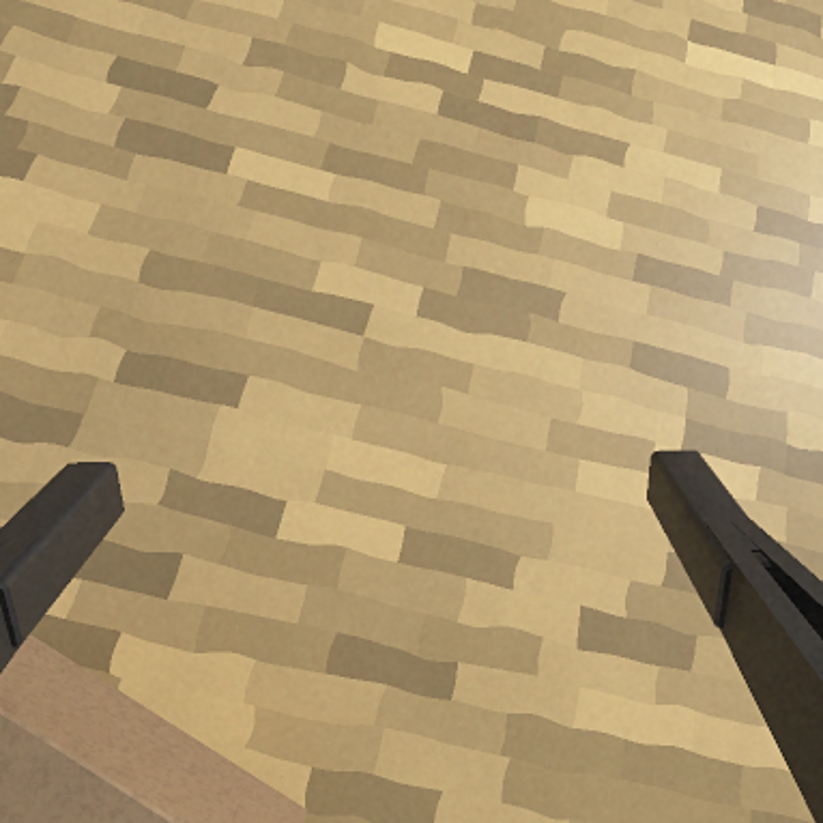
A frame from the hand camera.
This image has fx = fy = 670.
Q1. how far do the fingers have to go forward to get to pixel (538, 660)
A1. 0.088 m.

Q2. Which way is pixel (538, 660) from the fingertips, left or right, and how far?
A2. Right by 0.046 m.

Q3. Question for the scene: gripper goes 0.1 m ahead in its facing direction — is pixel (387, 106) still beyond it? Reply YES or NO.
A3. YES.

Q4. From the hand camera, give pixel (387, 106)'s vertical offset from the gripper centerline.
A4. Up by 0.066 m.

